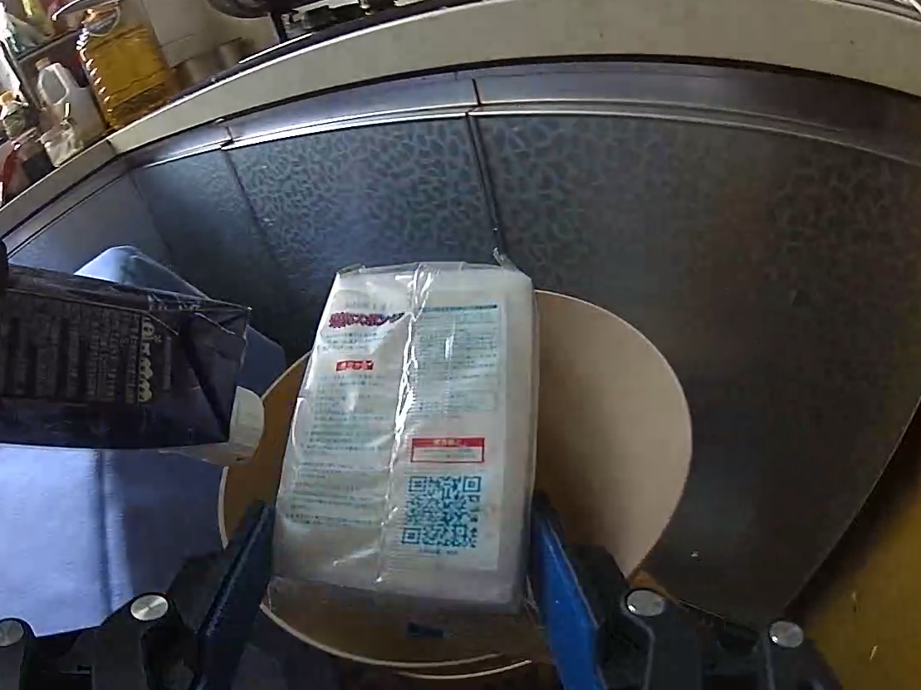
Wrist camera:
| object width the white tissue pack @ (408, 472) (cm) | 6 |
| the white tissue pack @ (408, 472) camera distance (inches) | 4 |
